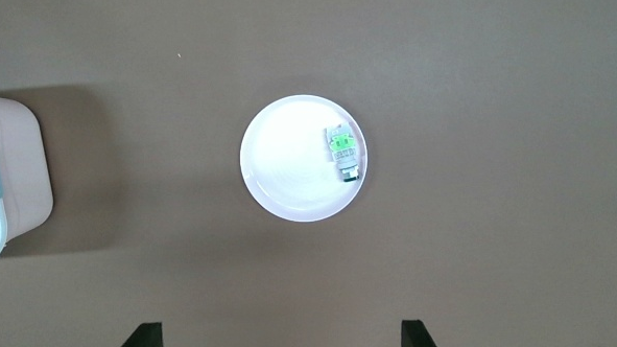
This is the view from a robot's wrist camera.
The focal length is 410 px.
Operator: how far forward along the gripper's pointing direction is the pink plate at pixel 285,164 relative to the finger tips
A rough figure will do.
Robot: approx. 44 cm
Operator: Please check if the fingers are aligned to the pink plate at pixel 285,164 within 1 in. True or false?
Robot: false
